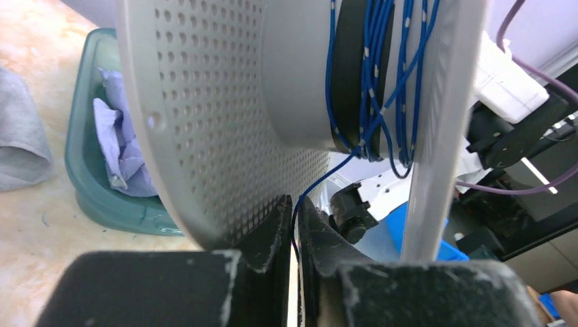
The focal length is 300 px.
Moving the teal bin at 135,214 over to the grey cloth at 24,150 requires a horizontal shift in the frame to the left.
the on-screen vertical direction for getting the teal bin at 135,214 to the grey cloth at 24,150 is up
